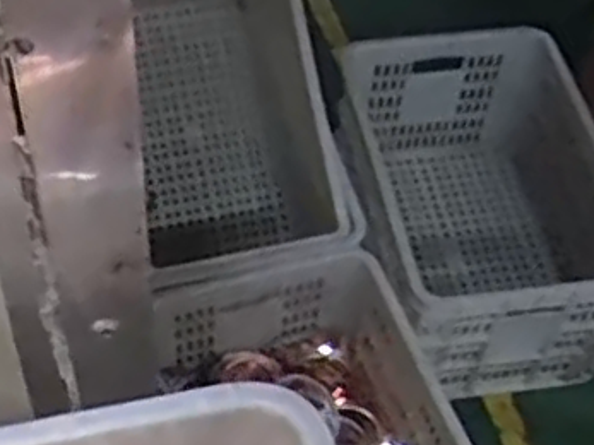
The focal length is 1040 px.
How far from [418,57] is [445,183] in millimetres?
262

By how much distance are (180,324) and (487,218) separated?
0.652 m

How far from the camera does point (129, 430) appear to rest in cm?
52.7

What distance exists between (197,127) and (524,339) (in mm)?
600

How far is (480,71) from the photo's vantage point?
5.835ft

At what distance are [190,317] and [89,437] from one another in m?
0.933

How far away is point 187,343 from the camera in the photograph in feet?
4.850

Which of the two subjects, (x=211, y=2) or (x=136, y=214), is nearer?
(x=136, y=214)

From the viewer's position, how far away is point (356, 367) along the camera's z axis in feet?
5.109

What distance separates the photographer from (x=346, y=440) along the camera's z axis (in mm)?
1466

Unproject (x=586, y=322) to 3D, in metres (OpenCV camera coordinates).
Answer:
(0.423, 0.147, 1.551)

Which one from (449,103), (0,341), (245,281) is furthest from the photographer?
(449,103)

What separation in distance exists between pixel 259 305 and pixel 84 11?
3.542 feet

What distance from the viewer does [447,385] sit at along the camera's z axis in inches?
62.91

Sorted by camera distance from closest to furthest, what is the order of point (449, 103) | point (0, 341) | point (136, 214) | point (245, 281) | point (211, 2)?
1. point (136, 214)
2. point (0, 341)
3. point (245, 281)
4. point (211, 2)
5. point (449, 103)

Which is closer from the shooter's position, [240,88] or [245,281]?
[245,281]

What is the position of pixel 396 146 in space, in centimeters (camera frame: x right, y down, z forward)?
(17.4, -13.4, 186.3)

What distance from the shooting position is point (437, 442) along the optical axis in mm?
1352

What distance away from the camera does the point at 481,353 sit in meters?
1.544

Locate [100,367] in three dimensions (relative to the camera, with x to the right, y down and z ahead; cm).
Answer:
(-12.0, 8.8, 62.9)

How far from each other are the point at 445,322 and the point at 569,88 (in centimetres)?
46.0

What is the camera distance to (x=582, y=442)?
5.437ft

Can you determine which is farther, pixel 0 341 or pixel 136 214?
pixel 0 341
